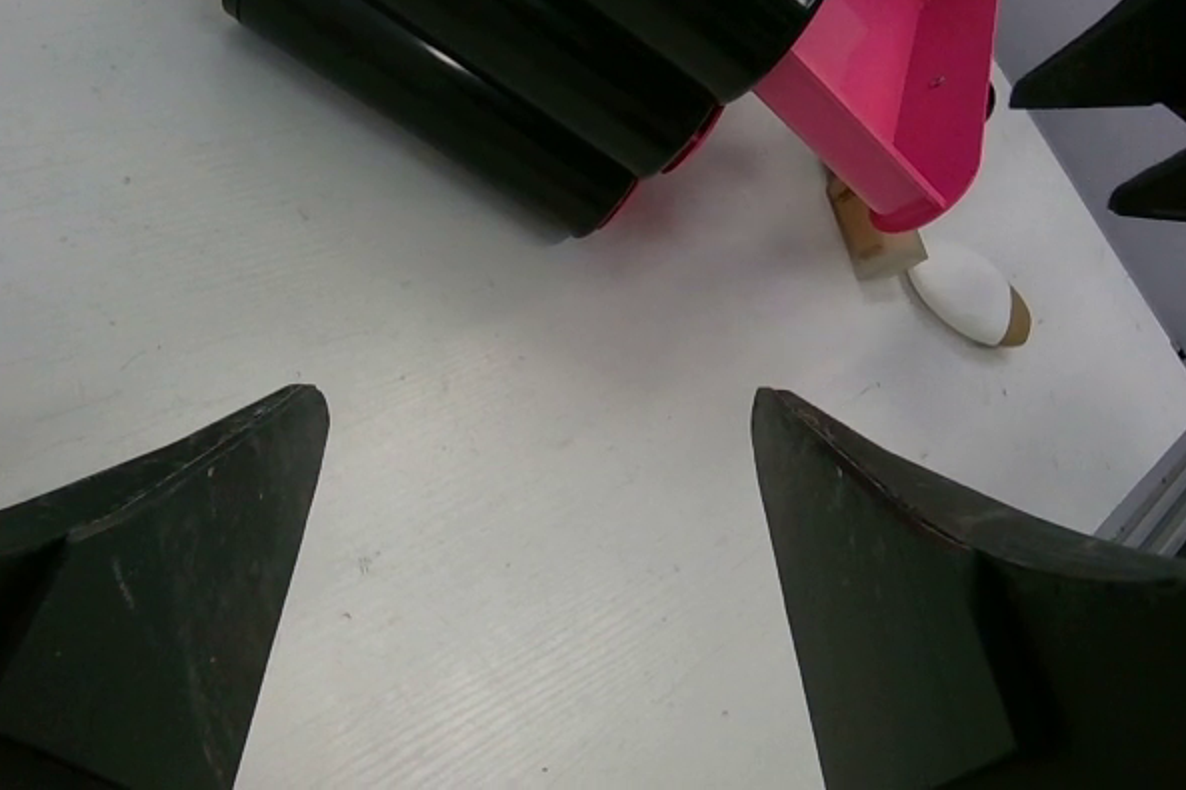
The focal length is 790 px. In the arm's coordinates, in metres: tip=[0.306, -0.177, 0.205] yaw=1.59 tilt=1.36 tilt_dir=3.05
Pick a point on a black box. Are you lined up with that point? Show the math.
Black box: at (537, 11)
Going straight down, the gripper lands at: (334, 551)
Offset right in the picture: about 0.025 m
Offset up in the picture: about 0.174 m
Picture right, in the arm's axes = (cos(yaw), sin(yaw)) = (cos(1.59), sin(1.59)) = (-0.019, 1.000)
Picture up, in the arm's axes = (-sin(yaw), cos(yaw)) = (-1.000, -0.019)
Move = offset right * picture right + offset up * picture up = 0.025 * (-0.019, 1.000) + 0.174 * (-1.000, -0.019) = (-0.174, 0.022) m
Target = tip + move = (0.306, -0.177) + (-0.174, 0.022) = (0.132, -0.155) m
Distance to move = sqrt((-0.174)^2 + 0.022^2) = 0.175 m
Lined up (within 0.02 m)? 0.175 >= 0.02, so no
